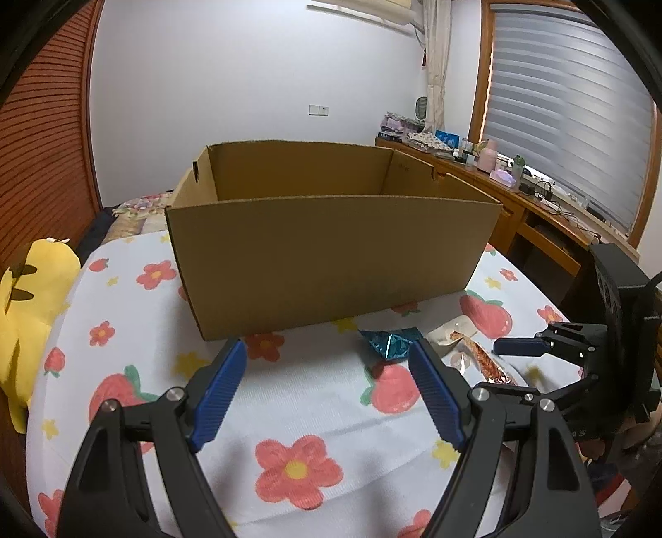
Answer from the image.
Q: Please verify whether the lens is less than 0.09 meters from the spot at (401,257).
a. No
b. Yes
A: a.
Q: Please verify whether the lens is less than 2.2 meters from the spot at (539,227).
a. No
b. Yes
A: b.
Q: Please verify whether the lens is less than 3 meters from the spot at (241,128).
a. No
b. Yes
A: b.
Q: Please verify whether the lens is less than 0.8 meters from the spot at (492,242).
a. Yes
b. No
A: b.
